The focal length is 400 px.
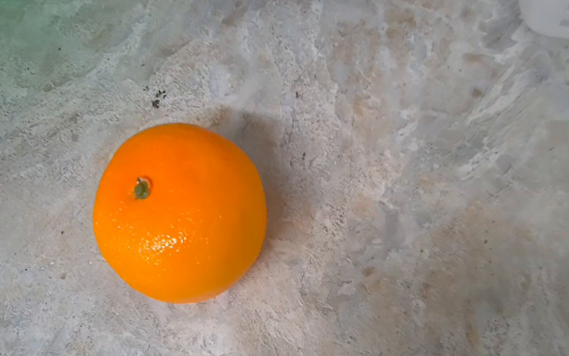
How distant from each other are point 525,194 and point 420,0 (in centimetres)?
10.8

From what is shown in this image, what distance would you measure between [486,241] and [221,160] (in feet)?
0.393

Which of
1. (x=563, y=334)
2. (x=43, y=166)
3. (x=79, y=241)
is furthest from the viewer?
(x=43, y=166)

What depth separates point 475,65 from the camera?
192mm

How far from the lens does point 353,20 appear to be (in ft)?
0.735

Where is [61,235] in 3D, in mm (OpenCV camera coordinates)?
(-134, 34, 250)

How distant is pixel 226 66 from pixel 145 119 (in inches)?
2.29

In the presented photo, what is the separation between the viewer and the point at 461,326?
15.8cm

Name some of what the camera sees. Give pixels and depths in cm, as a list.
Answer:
- marbled stone tabletop (563,288): 15.0 cm

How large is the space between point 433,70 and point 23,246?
0.847ft

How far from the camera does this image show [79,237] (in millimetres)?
245

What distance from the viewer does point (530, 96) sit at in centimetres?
17.9

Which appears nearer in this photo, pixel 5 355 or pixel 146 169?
pixel 146 169

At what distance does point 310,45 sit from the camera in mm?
229

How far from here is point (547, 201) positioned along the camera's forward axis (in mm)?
162

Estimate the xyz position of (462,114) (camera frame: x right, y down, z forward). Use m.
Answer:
(0.085, -0.027, 0.187)

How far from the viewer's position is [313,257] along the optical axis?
191 mm

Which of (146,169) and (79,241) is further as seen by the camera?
(79,241)
